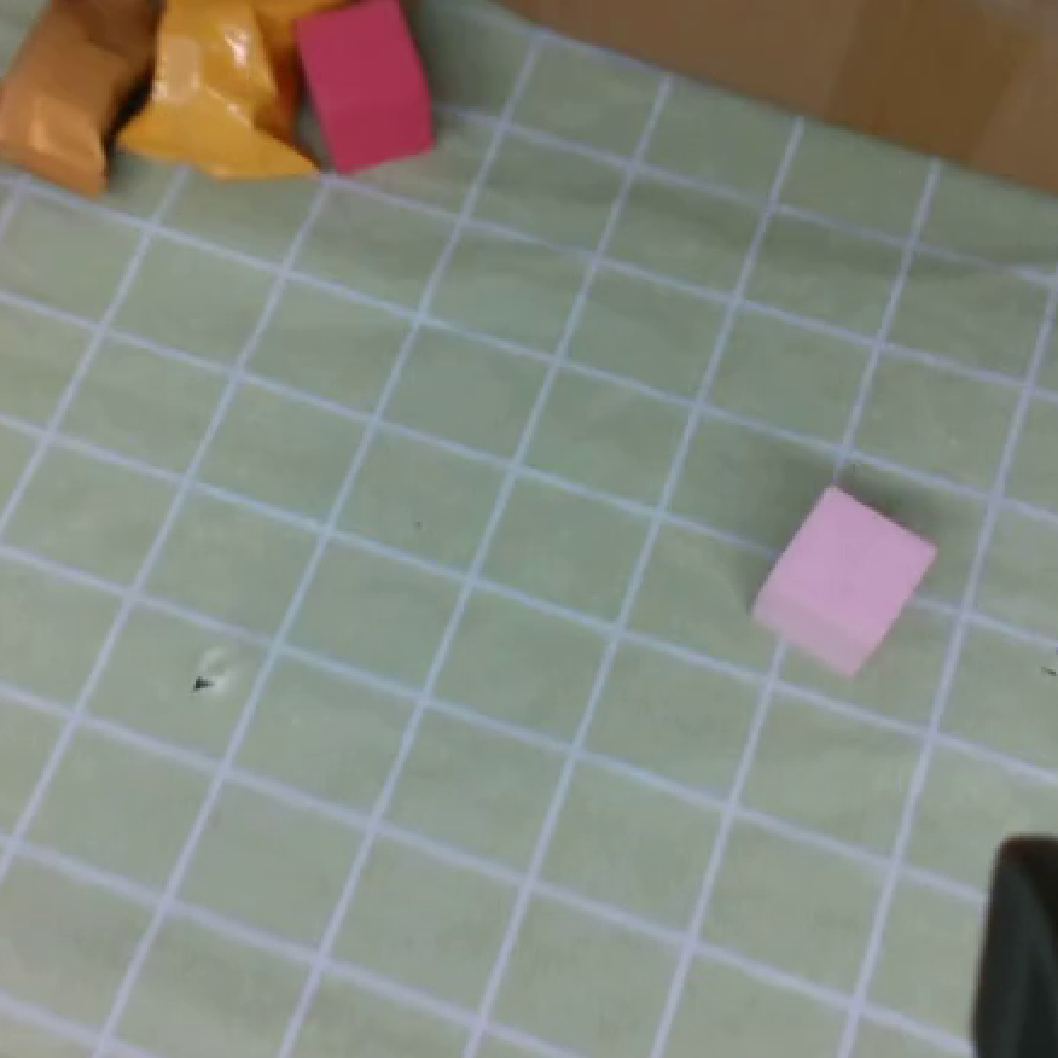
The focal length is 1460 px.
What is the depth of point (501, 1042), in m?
0.398
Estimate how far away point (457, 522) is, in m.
0.444
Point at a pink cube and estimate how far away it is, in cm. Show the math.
Position in the image: (846, 576)
Edges: (802, 648), (883, 516)
Span in the image = sqrt((883 - 802)^2 + (648 - 516)^2) = 155 px
Real span ≈ 4.5 cm
Distance from the camera = focal length * real span / span in the image = 1460 * 4.5 / 155 = 42.4 cm
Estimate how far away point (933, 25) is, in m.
0.428
